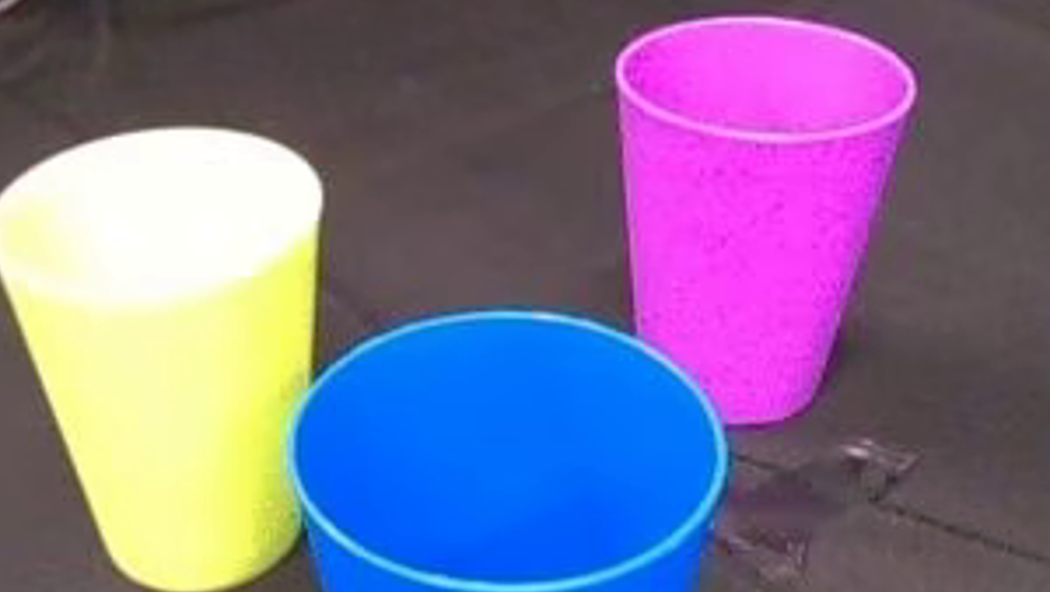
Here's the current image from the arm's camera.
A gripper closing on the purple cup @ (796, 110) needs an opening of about 5.2 centimeters.
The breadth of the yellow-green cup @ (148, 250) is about 5.1 centimeters.
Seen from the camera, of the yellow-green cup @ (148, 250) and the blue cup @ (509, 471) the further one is the yellow-green cup.
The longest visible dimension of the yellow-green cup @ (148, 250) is 9.5 centimeters.
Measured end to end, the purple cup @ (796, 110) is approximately 9.5 centimeters.
